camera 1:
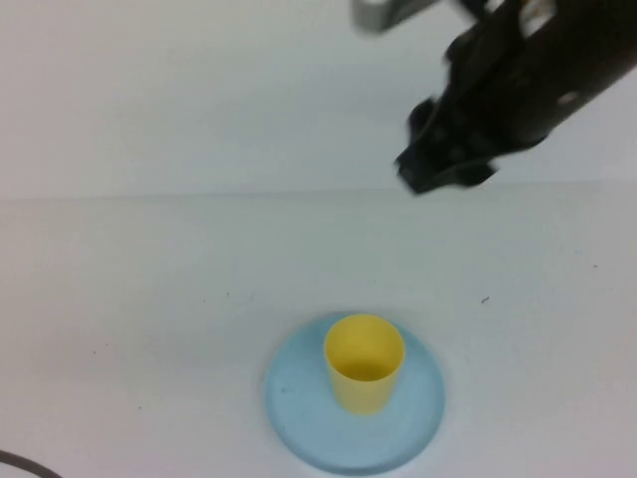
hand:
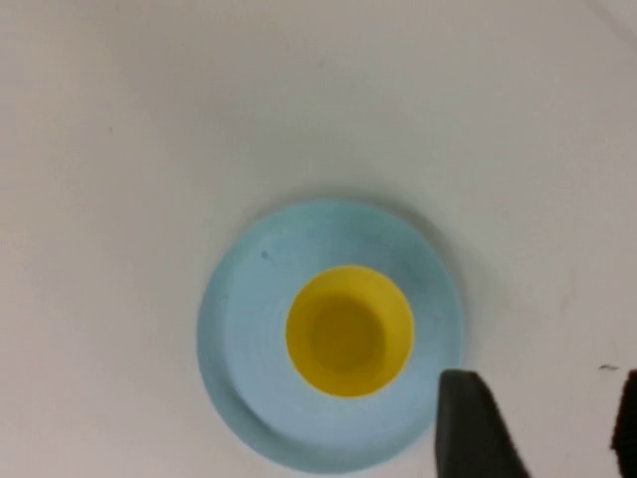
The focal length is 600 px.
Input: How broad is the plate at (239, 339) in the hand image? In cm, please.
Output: 17.8
